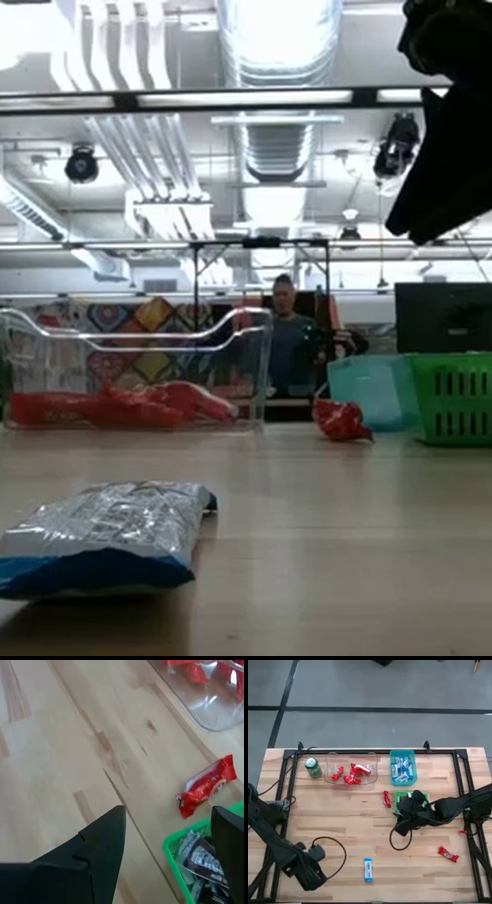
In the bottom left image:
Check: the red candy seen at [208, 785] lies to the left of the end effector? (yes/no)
No.
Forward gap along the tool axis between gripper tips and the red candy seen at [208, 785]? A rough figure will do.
5in forward.
